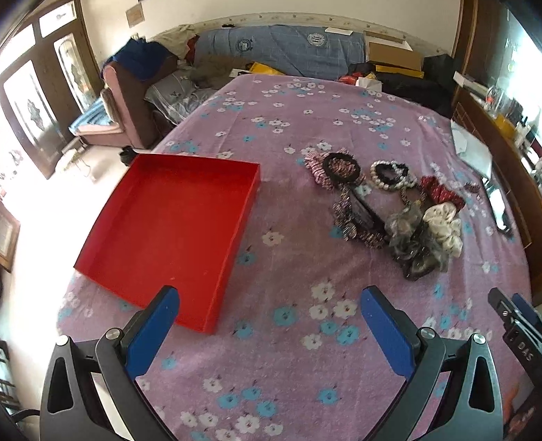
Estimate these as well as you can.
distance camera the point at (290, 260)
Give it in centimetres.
25.7 cm.
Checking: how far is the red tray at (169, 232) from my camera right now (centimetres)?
27.7 cm.
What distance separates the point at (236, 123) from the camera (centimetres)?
42.9 cm.
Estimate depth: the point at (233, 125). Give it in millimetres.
425 mm.
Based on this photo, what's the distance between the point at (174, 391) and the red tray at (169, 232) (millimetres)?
211 mm.
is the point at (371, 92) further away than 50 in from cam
No.
